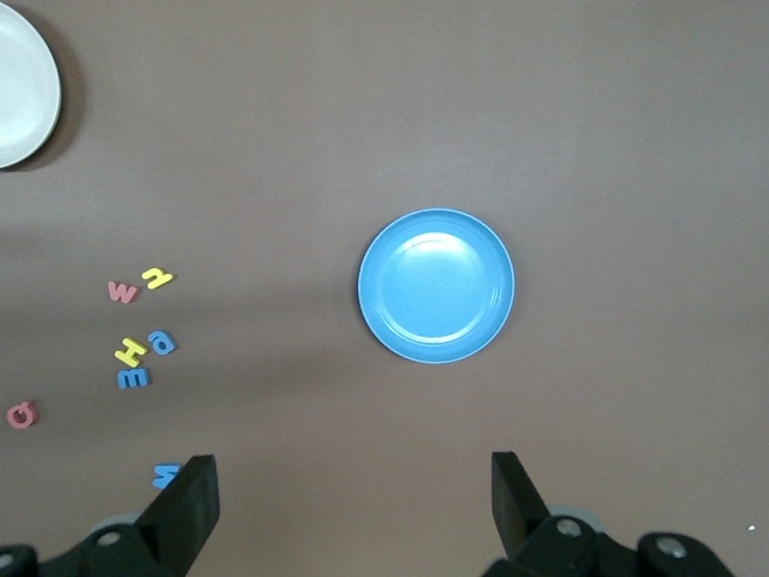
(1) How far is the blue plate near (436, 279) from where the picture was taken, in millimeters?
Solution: 604 mm, roughly.
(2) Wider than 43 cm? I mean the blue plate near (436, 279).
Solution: no
